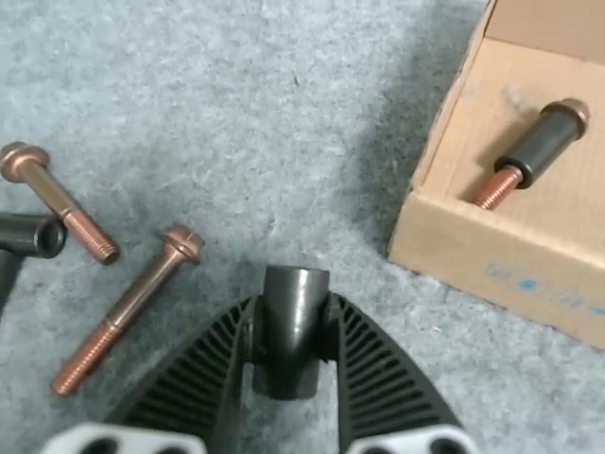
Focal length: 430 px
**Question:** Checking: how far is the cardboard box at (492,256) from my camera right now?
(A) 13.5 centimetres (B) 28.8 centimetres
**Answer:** (A) 13.5 centimetres

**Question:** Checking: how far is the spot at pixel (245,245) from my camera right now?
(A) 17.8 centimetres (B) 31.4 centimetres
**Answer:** (A) 17.8 centimetres

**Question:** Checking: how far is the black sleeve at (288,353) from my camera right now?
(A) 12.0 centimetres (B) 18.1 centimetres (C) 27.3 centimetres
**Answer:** (A) 12.0 centimetres

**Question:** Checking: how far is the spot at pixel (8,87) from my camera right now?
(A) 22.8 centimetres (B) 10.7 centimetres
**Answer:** (A) 22.8 centimetres

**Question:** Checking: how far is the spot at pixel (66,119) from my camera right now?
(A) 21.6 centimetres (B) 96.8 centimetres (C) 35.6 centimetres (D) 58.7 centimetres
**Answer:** (A) 21.6 centimetres

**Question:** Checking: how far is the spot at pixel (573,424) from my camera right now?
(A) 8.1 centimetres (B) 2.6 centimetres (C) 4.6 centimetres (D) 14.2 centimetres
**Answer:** (D) 14.2 centimetres

